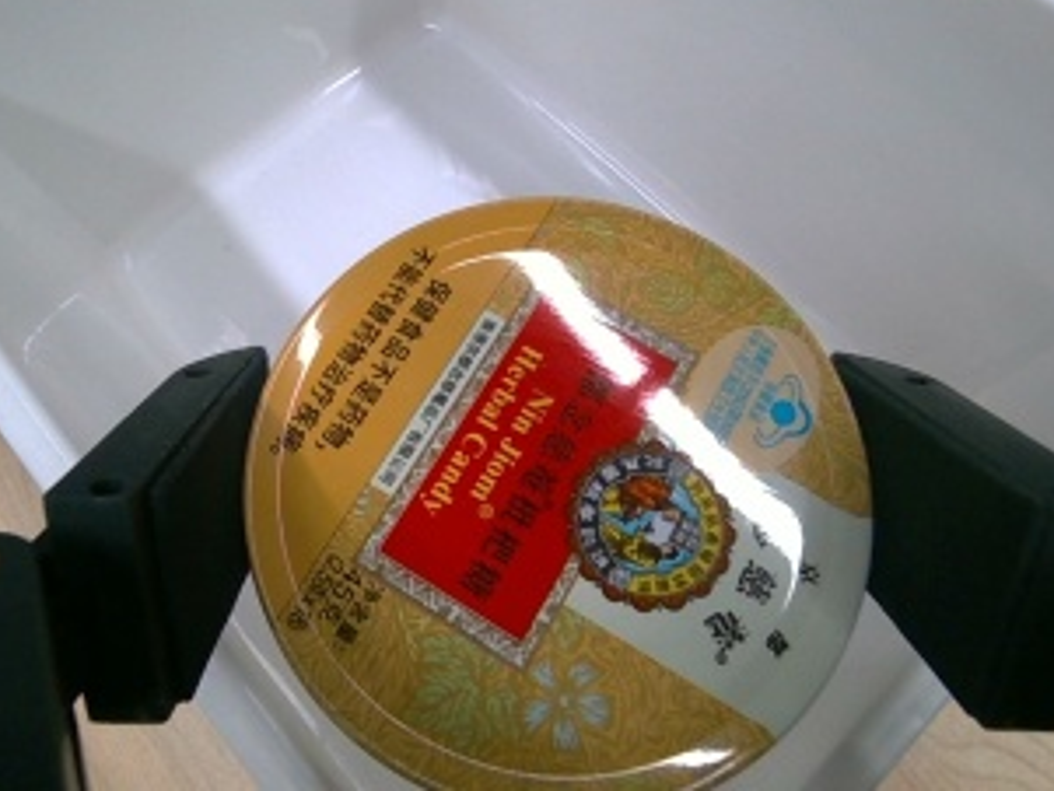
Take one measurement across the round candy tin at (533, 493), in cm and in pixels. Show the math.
Real span: about 6.6 cm
Edge pixels: (250, 493), (866, 493)
Span in the image = 866 - 250 = 616 px
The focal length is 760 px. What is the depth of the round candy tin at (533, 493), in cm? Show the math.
Distance from the camera = focal length * real span / span in the image = 760 * 6.6 / 616 = 8.1 cm
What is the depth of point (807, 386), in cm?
8.3
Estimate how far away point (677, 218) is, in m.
0.25
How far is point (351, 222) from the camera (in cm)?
26.5
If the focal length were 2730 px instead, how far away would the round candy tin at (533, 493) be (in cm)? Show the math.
Distance from the camera = focal length * real span / span in the image = 2730 * 6.6 / 616 = 29.2 cm
